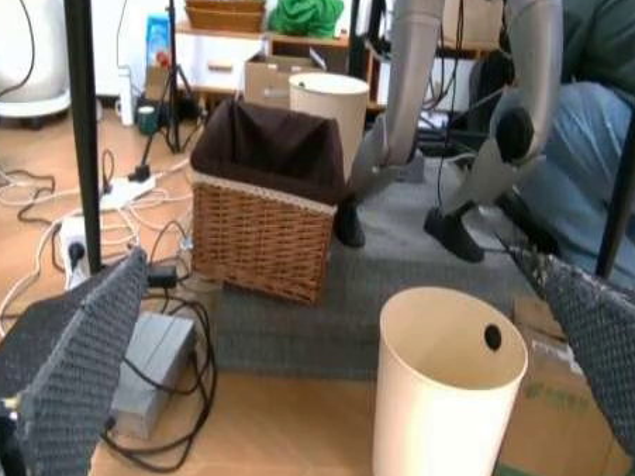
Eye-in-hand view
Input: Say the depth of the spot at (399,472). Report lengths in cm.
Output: 72.8
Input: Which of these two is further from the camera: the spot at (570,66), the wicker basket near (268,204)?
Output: spot at (570,66)
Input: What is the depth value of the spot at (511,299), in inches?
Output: 45.0
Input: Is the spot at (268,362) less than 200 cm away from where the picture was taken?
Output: Yes.
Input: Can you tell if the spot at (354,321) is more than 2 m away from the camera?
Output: No.
